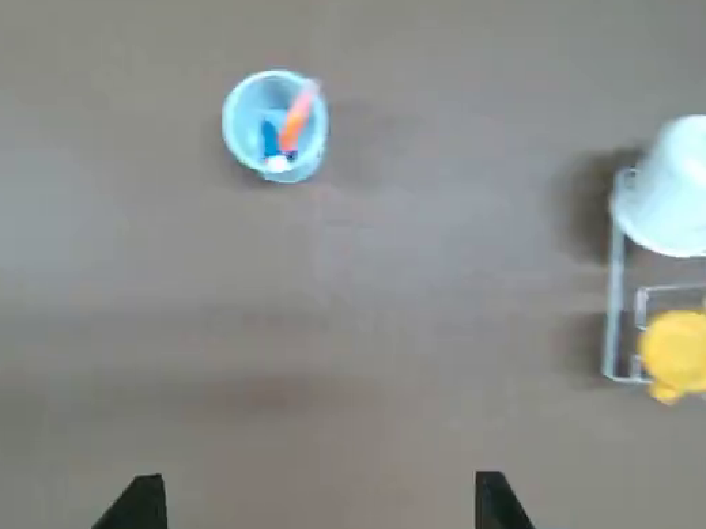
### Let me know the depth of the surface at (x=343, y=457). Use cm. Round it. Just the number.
58

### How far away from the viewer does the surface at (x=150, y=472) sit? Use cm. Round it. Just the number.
58

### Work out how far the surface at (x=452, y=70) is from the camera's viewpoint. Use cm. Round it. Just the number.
57

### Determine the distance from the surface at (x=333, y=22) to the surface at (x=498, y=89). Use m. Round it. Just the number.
0.19

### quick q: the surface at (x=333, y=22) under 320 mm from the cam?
No.

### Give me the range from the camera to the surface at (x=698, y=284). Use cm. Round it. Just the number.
56

